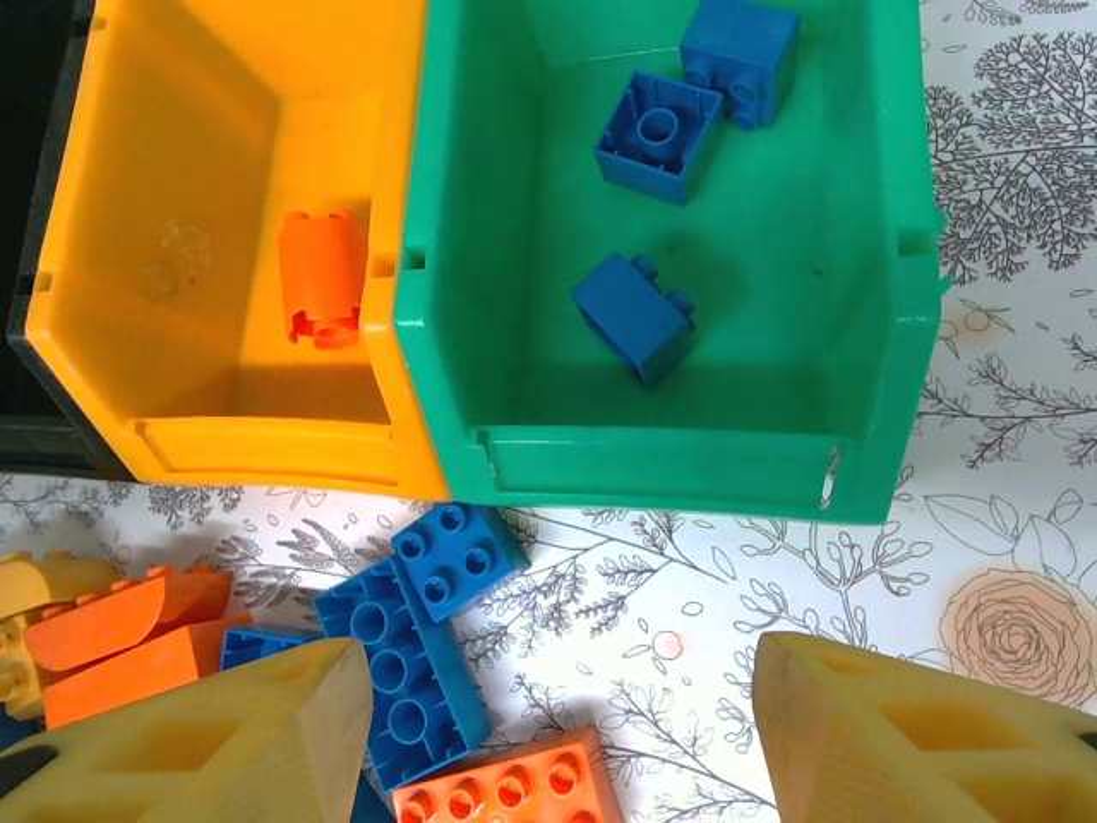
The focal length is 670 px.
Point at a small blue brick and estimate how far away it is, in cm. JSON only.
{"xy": [458, 549], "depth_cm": 21.2}
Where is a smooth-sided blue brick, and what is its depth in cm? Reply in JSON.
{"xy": [432, 720], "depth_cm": 20.2}
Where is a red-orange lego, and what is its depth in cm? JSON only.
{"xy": [554, 779], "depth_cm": 19.1}
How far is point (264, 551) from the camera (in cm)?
25.3
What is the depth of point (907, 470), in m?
0.199
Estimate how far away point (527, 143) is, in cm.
22.9
